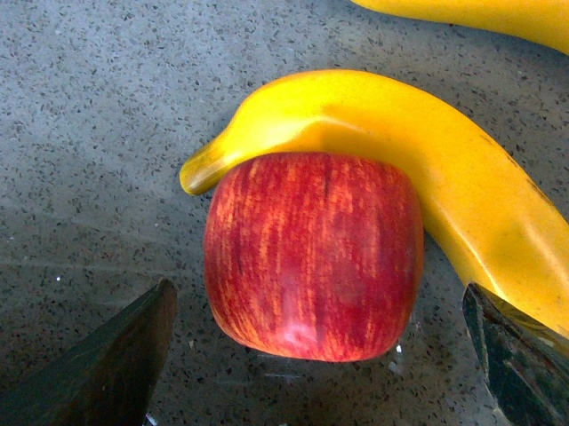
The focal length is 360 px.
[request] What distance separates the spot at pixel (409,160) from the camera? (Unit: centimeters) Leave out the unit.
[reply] 11.9
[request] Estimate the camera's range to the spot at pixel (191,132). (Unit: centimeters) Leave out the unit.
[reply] 17.0
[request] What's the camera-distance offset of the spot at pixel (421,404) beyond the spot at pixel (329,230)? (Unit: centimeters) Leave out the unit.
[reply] 5.0
